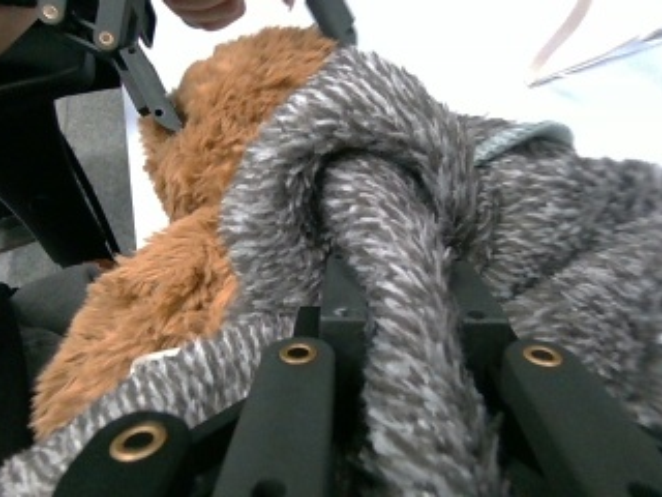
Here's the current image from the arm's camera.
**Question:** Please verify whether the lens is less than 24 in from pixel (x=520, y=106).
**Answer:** Yes

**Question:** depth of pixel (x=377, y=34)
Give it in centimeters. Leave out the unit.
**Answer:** 38.8

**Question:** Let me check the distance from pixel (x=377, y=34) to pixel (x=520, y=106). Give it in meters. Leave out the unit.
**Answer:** 0.147

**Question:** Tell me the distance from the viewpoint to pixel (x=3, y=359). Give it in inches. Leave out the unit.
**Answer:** 11.1

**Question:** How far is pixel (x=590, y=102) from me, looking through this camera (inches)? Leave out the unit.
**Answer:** 12.0

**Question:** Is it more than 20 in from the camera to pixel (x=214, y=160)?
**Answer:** No

